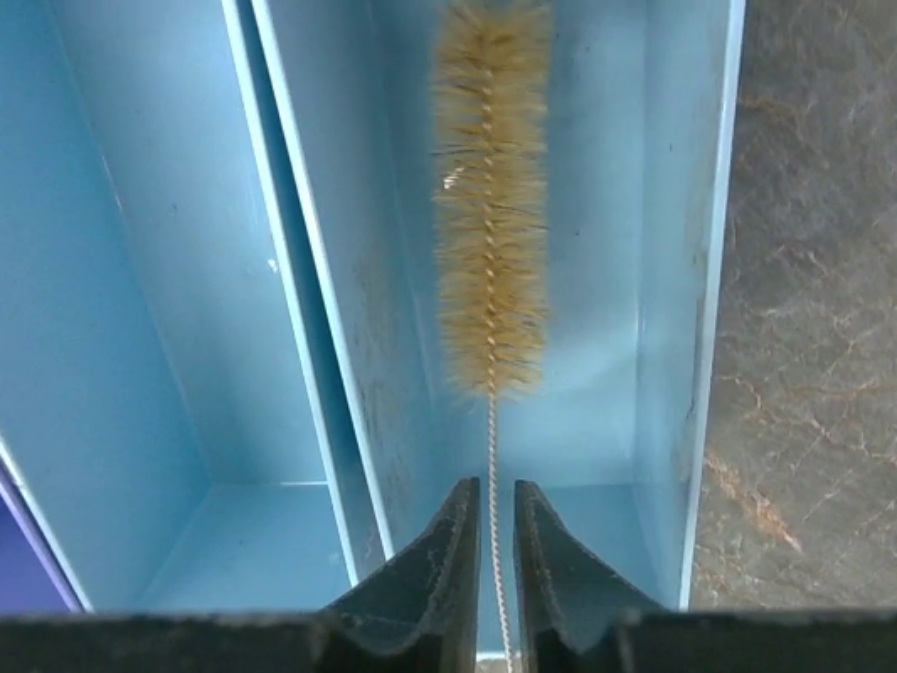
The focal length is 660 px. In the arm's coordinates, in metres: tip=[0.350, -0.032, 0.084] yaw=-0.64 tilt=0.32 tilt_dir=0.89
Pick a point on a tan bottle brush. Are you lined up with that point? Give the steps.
Tan bottle brush: pixel (490, 202)
Where the gripper would land: (495, 386)
Error right in the picture ≈ -0.001 m
Error up in the picture ≈ 0.052 m
Picture right, in the arm's axes = (cos(yaw), sin(yaw)) = (cos(-0.64), sin(-0.64)) = (0.802, -0.597)
Picture up, in the arm's axes = (-sin(yaw), cos(yaw)) = (0.597, 0.802)
Move = error right · picture right + error up · picture up = -0.001 · (0.802, -0.597) + 0.052 · (0.597, 0.802) = (0.030, 0.042) m
Goal = tip + move = (0.350, -0.032) + (0.030, 0.042) = (0.380, 0.010) m
Length of the move = √(0.030² + 0.042²) = 0.052 m
Lined up (within 0.02 m)? 0.052 ≥ 0.02, so no
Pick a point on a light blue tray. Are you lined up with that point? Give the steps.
Light blue tray: pixel (677, 251)
Where the gripper would land: (495, 386)
Error right in the picture ≈ 0.040 m
Error up in the picture ≈ 0.050 m
Picture right, in the arm's axes = (cos(yaw), sin(yaw)) = (cos(-0.64), sin(-0.64)) = (0.802, -0.597)
Picture up, in the arm's axes = (-sin(yaw), cos(yaw)) = (0.597, 0.802)
Move = error right · picture right + error up · picture up = 0.040 · (0.802, -0.597) + 0.050 · (0.597, 0.802) = (0.062, 0.016) m
Goal = tip + move = (0.350, -0.032) + (0.062, 0.016) = (0.412, -0.016) m
Length of the move = √(0.062² + 0.016²) = 0.064 m
Lined up (within 0.02 m)? 0.064 ≥ 0.02, so no
